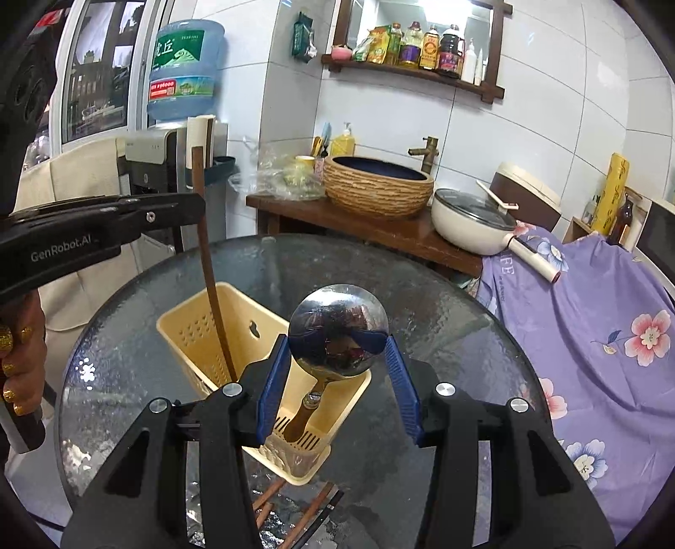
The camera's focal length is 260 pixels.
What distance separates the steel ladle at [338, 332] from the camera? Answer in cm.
approximately 12.1cm

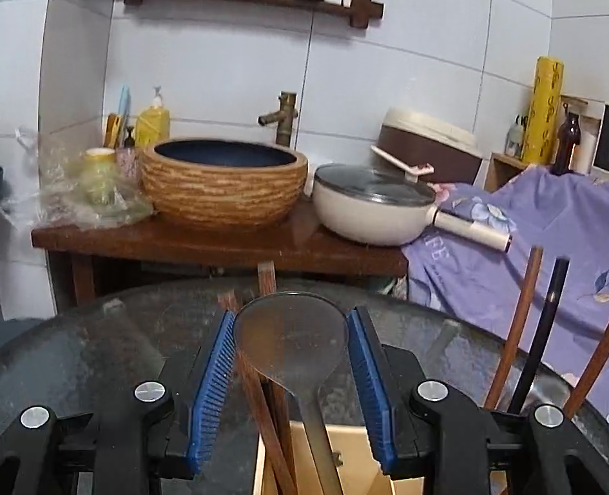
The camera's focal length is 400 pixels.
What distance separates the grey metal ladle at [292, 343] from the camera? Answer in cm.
approximately 12.1cm

